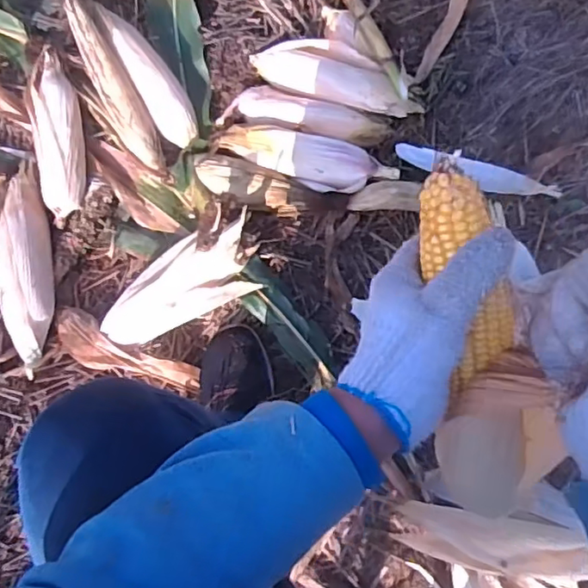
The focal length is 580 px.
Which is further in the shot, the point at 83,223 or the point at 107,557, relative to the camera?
the point at 83,223

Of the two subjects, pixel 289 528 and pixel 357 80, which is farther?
pixel 357 80

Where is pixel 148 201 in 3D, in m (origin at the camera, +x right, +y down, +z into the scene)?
(-0.222, -0.140, 0.879)

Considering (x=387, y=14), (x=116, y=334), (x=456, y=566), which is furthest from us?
(x=387, y=14)

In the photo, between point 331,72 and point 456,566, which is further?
point 331,72

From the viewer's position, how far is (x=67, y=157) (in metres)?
0.845

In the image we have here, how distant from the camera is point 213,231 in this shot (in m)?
0.777

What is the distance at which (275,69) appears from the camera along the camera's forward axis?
0.877 meters

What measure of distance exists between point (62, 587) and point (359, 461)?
0.170 m

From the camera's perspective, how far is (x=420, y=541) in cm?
73.1

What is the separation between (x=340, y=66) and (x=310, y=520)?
69.3 centimetres

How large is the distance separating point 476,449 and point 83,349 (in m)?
0.612

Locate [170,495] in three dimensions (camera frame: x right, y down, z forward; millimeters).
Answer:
(-68, 112, 317)

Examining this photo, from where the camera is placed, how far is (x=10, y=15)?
898 mm

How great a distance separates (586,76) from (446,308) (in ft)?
2.326

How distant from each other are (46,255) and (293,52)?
47.3 cm

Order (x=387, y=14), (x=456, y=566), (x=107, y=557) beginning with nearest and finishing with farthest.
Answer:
(x=107, y=557) < (x=456, y=566) < (x=387, y=14)

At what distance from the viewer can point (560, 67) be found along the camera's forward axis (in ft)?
2.845

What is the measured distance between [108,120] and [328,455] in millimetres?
697

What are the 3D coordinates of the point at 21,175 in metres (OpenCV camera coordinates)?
(-0.412, -0.179, 0.861)

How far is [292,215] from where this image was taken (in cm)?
86.8

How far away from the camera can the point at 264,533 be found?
0.318 m

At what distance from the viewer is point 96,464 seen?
36.0cm
